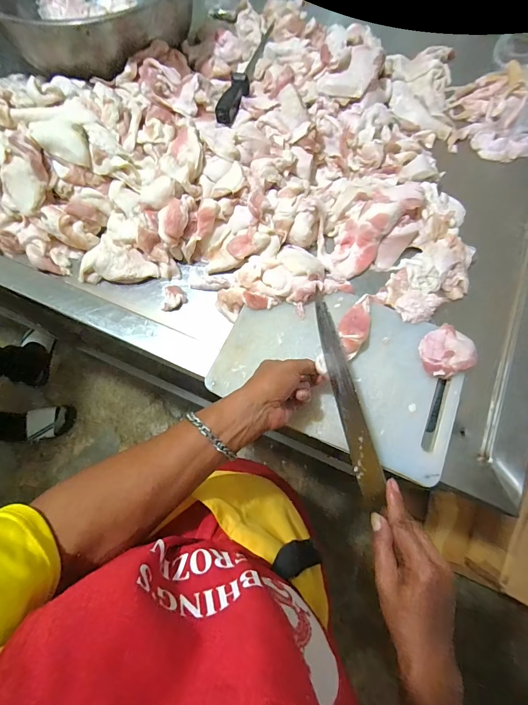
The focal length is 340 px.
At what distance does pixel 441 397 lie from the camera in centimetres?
48.7

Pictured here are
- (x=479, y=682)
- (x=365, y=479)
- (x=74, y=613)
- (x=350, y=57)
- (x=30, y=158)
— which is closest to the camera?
(x=74, y=613)

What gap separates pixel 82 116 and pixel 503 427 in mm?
770

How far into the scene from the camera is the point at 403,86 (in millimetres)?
672

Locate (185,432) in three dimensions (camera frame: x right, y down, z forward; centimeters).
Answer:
(-7.8, 8.0, 34.2)

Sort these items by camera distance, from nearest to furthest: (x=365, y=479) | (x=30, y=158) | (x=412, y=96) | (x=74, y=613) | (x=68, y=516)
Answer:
(x=74, y=613) → (x=68, y=516) → (x=365, y=479) → (x=30, y=158) → (x=412, y=96)

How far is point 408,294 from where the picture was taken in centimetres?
53.0

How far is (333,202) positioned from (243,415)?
407 mm

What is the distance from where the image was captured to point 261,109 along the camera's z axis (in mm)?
587

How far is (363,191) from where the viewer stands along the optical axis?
1.850 ft

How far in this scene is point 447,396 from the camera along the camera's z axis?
48.4cm

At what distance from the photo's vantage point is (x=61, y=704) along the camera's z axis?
143 millimetres

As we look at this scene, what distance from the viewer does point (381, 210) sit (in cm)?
53.3

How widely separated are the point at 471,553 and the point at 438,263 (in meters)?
0.88

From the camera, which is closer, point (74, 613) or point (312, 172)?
point (74, 613)

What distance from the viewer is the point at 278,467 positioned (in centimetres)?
121.0

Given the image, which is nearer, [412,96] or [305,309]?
[305,309]

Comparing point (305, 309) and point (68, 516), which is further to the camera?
point (305, 309)

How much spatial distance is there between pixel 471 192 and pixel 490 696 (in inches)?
64.01

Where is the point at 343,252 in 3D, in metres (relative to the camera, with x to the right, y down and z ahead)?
(0.133, -0.167, 0.571)

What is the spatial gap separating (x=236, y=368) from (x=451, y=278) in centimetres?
37.1

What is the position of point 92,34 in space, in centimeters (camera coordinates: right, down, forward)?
(-29.0, -53.5, 57.3)

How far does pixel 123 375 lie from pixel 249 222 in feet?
3.35
